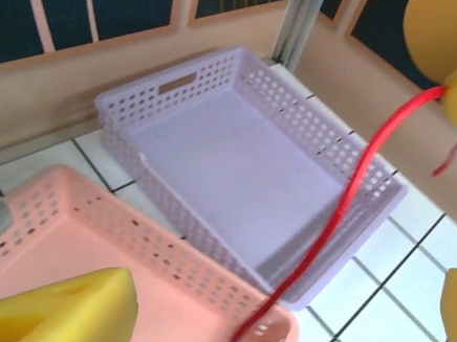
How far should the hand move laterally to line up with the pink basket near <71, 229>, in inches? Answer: 9.4 in to the left.
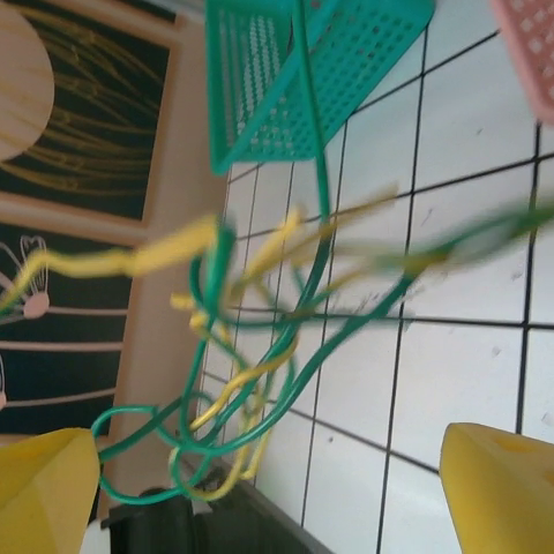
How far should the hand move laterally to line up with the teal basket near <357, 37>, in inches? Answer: 2.9 in to the right.
